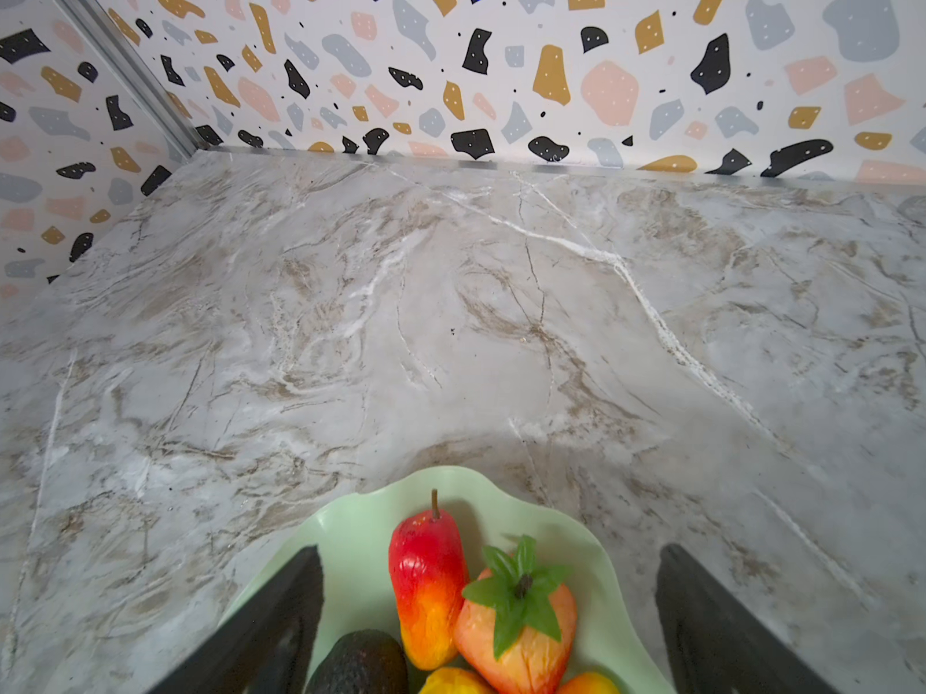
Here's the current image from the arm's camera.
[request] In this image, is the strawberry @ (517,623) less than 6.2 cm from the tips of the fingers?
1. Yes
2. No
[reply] 2
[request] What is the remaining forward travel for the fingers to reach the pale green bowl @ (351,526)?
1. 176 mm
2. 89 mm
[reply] 2
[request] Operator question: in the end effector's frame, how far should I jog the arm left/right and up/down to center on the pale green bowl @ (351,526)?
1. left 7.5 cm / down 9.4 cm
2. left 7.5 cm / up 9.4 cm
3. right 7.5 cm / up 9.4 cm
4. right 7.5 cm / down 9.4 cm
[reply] 1
